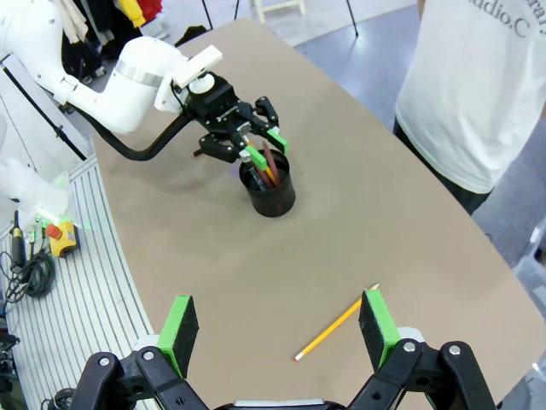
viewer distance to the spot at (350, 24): 229.0 cm.
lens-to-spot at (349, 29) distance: 225.7 cm.
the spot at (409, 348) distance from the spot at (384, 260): 43.2 cm.
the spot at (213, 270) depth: 53.8 cm.
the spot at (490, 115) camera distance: 47.0 cm.
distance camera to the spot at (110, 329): 65.4 cm.
